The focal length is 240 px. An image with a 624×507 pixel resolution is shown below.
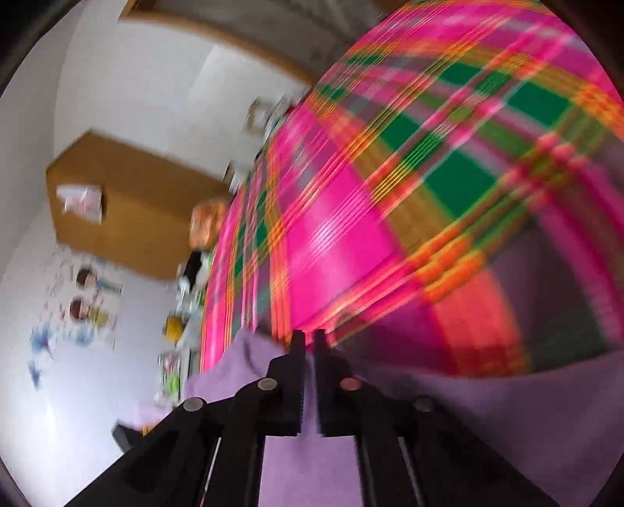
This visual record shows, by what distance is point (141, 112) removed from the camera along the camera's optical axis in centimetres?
108.3

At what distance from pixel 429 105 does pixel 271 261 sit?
0.191m

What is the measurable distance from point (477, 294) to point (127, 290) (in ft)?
7.065

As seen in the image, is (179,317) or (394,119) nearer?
(394,119)

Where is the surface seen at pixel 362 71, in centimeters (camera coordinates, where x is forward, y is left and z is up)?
(21.0, -6.5, 25.0)

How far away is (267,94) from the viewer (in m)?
1.178

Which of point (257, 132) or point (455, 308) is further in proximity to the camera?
point (257, 132)

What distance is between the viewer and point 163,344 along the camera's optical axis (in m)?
1.550

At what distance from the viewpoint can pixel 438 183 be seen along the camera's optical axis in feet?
0.319

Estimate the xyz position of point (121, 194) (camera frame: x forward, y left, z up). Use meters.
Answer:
(1.047, 1.129, 0.474)

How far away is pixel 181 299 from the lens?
43.04 inches

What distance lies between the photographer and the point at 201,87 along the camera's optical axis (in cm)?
105.9

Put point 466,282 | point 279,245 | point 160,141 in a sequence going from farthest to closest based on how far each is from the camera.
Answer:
point 160,141 → point 279,245 → point 466,282

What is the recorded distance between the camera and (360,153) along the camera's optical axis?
0.526 feet

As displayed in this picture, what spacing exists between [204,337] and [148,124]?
68.10 inches

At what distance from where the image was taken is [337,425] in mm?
64

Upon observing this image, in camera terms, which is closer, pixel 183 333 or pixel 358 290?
pixel 358 290

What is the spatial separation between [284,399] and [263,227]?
0.235 metres

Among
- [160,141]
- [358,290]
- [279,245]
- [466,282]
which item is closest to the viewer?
[466,282]

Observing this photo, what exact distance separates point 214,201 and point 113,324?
127.8cm

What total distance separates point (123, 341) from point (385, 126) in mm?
1982

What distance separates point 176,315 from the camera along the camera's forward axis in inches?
60.47

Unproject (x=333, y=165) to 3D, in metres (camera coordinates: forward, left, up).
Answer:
(0.188, -0.020, 0.092)
